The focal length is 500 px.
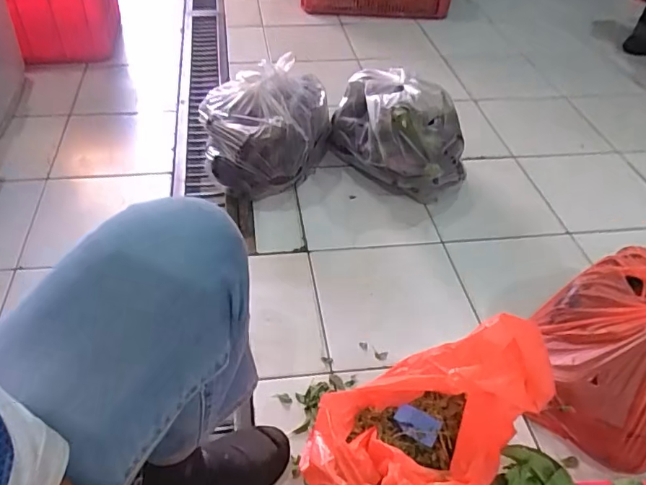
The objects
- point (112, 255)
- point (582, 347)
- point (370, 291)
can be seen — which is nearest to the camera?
point (112, 255)

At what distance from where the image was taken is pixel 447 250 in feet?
3.746

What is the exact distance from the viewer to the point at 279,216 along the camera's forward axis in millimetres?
1190

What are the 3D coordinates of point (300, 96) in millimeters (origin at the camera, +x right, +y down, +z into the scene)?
(-54, -342, 1191)

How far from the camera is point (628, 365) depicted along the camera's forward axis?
747 mm

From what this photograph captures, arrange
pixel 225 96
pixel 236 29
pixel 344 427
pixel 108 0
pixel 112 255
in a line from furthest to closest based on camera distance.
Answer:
pixel 236 29
pixel 108 0
pixel 225 96
pixel 344 427
pixel 112 255

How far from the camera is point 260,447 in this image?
0.718 m

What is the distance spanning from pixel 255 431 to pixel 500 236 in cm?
71.8

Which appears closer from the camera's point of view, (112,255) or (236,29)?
(112,255)

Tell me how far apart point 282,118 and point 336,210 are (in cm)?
24.6

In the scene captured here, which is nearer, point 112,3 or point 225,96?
point 225,96

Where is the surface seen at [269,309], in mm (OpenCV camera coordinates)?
(-102, 128, 943)

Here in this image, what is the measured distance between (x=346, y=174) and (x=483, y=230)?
1.159ft

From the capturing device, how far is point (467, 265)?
1.133 meters

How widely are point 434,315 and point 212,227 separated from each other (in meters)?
0.787

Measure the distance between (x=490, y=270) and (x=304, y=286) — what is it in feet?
1.430

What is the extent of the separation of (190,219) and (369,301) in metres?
0.758

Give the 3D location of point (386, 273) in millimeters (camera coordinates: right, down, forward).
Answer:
(138, 68, 1102)

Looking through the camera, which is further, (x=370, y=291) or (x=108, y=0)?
(x=108, y=0)

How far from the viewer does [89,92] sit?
1544mm

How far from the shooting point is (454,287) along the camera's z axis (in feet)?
3.545

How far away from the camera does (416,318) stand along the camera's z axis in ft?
3.497

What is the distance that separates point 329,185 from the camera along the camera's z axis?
1.279 meters
